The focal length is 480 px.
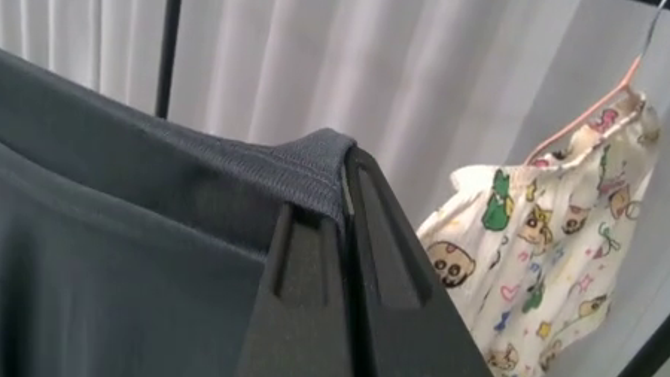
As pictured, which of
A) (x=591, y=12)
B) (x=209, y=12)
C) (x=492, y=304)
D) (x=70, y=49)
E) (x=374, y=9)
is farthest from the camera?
(x=70, y=49)

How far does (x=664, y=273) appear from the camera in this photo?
0.98m

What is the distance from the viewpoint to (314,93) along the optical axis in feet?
4.19

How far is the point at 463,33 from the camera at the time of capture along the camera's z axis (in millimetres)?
1028

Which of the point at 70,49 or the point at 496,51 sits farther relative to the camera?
the point at 70,49

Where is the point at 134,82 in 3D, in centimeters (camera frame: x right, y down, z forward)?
(-67.5, -35.7, 155.1)

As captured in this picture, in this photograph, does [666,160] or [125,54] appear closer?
[666,160]

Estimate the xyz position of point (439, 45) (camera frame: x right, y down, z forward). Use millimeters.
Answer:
(226, -313, 1062)

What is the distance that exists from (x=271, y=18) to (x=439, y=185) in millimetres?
608

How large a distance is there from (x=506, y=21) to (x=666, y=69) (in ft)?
0.94

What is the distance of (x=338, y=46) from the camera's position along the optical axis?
3.926 feet

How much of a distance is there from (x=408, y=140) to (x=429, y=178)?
0.338ft

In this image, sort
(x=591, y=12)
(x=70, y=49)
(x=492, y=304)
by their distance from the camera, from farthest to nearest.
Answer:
1. (x=70, y=49)
2. (x=591, y=12)
3. (x=492, y=304)

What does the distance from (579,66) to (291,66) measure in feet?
2.22

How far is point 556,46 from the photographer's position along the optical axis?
945mm

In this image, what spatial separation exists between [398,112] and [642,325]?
665 mm

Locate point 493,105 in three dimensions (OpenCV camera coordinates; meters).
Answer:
(0.334, -0.179, 1.050)

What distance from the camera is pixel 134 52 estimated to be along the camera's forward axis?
1503mm

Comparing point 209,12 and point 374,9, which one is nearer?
point 374,9

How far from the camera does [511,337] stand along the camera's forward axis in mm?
594

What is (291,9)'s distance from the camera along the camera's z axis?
121.2cm

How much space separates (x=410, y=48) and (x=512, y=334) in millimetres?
710

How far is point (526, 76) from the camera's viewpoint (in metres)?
0.99
